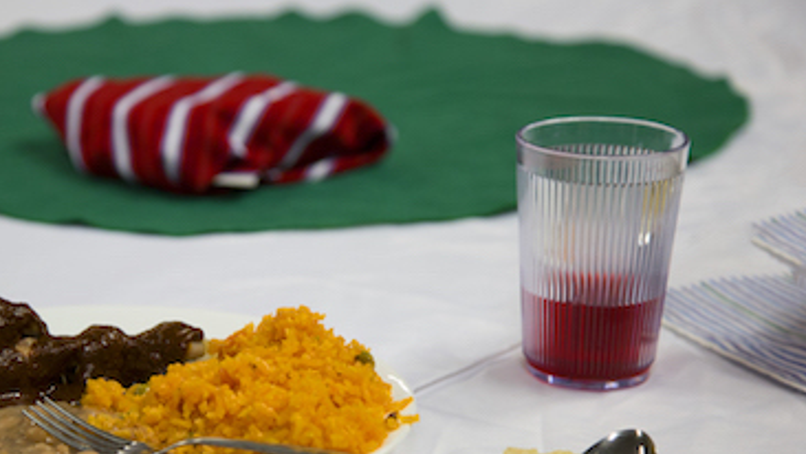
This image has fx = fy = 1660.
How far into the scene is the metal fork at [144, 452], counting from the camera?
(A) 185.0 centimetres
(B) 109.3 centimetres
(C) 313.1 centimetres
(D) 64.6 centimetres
(D)
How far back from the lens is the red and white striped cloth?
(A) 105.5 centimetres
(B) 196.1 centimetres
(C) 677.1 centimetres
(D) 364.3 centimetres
(A)
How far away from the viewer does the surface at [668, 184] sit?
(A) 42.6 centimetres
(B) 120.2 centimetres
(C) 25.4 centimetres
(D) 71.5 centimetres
(D)
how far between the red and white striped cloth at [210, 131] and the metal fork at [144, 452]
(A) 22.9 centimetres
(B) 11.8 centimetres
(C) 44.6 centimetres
(C)
